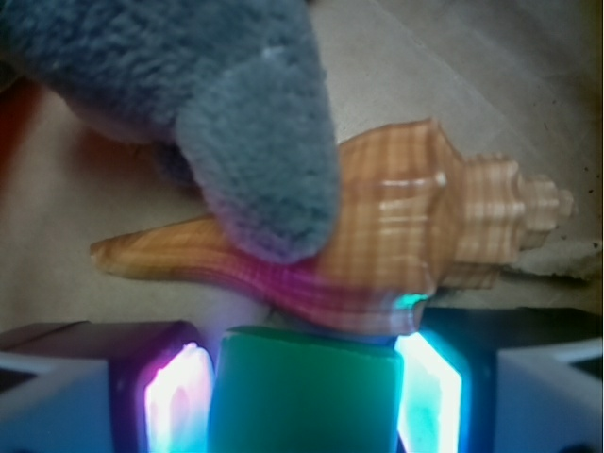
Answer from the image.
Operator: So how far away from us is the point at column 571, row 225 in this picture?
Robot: Roughly 0.054 m
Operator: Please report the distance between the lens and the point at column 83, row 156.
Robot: Roughly 0.057 m
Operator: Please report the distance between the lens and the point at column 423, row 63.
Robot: Roughly 0.058 m
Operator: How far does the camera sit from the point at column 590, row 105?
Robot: Roughly 0.056 m
